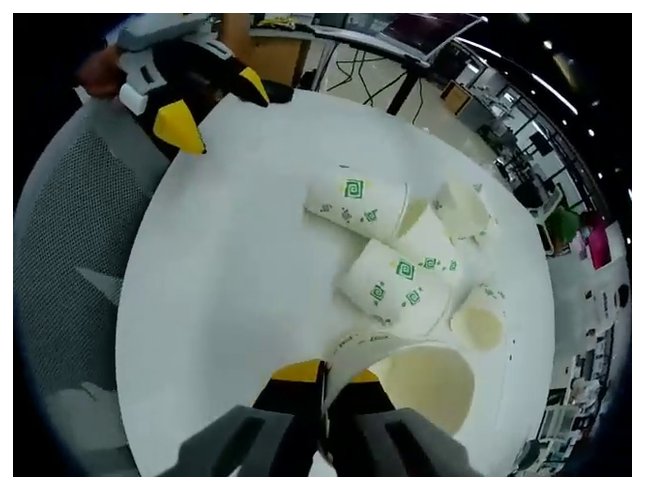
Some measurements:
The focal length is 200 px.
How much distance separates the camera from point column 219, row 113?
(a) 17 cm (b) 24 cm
(b) 24 cm
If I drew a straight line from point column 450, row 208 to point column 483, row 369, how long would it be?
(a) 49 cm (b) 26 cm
(b) 26 cm
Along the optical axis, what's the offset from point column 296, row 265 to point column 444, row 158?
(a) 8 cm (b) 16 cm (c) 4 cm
(b) 16 cm
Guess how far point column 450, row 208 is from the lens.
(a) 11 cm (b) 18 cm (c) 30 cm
(b) 18 cm
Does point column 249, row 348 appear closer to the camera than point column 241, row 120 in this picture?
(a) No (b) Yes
(b) Yes
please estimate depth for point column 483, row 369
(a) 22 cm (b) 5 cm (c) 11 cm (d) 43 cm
(a) 22 cm
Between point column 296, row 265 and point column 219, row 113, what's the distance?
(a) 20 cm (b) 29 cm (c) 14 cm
(b) 29 cm
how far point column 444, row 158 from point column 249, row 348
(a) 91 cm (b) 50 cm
(b) 50 cm
